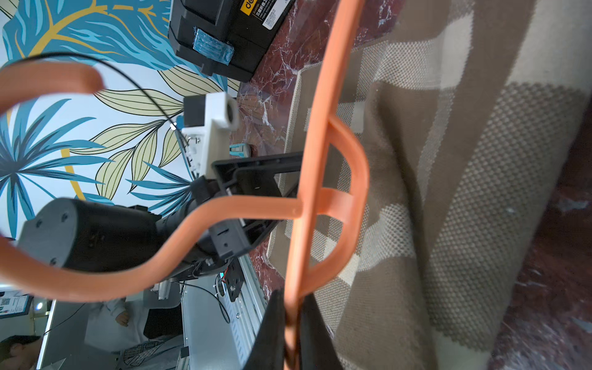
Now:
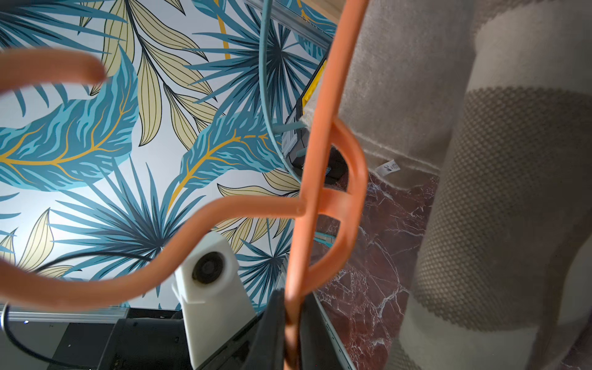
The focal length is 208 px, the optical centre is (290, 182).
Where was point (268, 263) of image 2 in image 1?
[189, 190]
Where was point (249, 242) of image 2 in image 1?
[158, 166]
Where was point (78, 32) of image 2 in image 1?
out of view
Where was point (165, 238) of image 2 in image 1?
[21, 160]
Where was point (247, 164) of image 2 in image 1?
[130, 54]
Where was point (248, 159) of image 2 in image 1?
[130, 47]
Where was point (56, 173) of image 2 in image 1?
out of view
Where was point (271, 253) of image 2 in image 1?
[191, 179]
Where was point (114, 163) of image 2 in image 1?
out of view
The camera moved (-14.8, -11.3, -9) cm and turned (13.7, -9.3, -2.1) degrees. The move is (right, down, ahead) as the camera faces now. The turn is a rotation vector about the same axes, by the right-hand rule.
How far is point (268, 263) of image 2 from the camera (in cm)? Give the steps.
Match in image 1: (189, 190)
Lens distortion: small
Corrected for the turn = (189, 190) rotated by (-13.7, 9.3, 2.1) degrees = (224, 236)
Parallax in x = 224 - 268 = -44 px
Pixels from centre = 224 - 290 = -66 px
Depth = (focal length · move right - pixels from centre · move ahead) / parallax = (208 · (-14.8) - (-66) · (-9)) / (-44) = (-3078.4 - 594) / (-44) = -3672.4 / (-44) = 83.5 cm
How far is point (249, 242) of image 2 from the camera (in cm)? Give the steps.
Match in image 1: (158, 166)
Lens distortion: small
Corrected for the turn = (158, 166) rotated by (-13.7, 9.3, 2.1) degrees = (200, 212)
Parallax in x = 200 - 249 = -49 px
Pixels from centre = 200 - 290 = -90 px
Depth = (focal length · move right - pixels from centre · move ahead) / parallax = (208 · (-14.8) - (-90) · (-9)) / (-49) = (-3078.4 - 810) / (-49) = -3888.4 / (-49) = 79.4 cm
